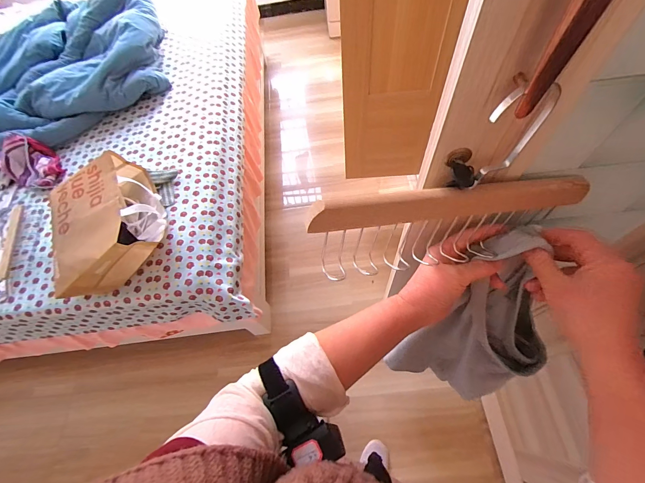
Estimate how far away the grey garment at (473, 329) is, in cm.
42.1
